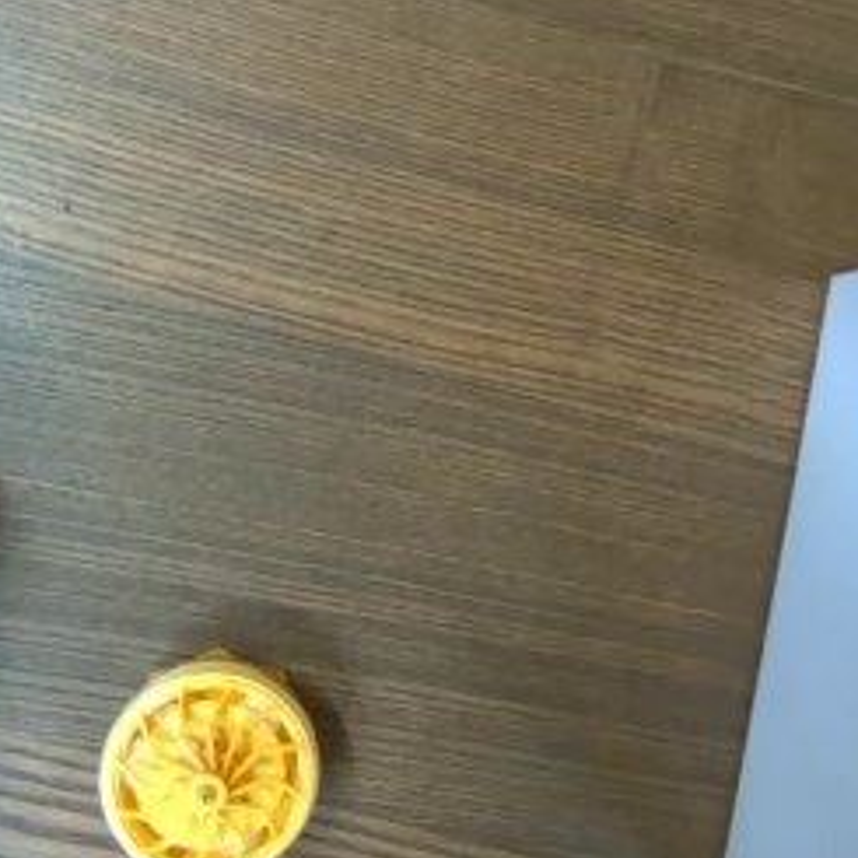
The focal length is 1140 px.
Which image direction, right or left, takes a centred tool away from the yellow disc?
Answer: Right
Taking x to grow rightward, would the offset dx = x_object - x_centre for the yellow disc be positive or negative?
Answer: Negative
